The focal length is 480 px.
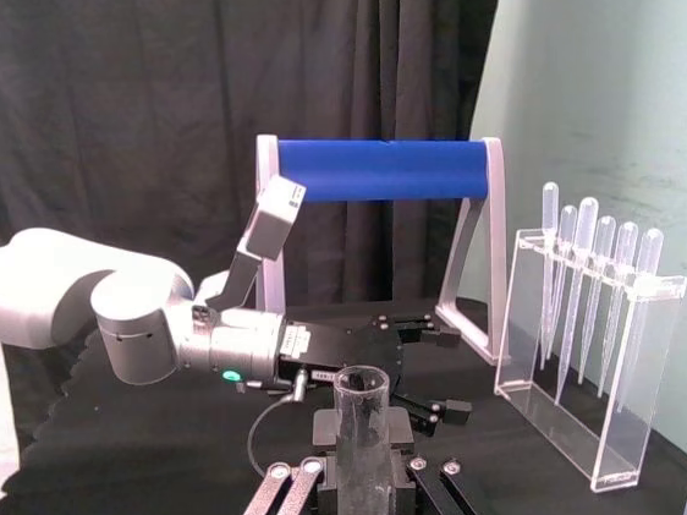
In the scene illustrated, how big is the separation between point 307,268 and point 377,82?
1.598ft

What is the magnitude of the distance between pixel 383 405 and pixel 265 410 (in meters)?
0.366

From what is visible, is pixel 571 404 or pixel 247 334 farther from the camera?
pixel 571 404

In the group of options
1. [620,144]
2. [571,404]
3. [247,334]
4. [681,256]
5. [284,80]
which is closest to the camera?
[247,334]

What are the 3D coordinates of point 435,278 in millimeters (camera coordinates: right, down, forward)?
(183, 41, 966)

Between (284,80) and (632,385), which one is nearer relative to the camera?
(632,385)

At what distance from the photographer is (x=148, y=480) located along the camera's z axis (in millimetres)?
418

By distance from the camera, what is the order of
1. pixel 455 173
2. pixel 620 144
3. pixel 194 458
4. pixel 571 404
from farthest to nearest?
pixel 620 144
pixel 455 173
pixel 571 404
pixel 194 458

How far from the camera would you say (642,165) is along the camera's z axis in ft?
2.792

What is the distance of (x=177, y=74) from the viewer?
3.767 ft

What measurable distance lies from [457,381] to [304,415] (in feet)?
0.647

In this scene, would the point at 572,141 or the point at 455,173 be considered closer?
the point at 455,173

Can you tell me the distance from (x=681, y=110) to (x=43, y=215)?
1.416 metres

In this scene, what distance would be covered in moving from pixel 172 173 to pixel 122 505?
96.0 cm

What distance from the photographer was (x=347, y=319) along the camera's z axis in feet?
2.498

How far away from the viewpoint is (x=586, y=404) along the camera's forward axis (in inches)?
21.50

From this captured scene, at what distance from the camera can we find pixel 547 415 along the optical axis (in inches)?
20.45

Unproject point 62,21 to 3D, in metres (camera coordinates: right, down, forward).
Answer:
(-0.665, -0.560, 1.112)

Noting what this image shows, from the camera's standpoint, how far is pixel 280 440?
0.473 meters

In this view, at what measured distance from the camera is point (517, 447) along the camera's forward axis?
1.563 feet

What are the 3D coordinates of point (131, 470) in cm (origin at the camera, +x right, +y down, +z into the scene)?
(-19.2, 19.3, 42.9)

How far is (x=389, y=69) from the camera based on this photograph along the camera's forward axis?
3.216 feet

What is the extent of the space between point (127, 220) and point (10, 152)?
33.1cm
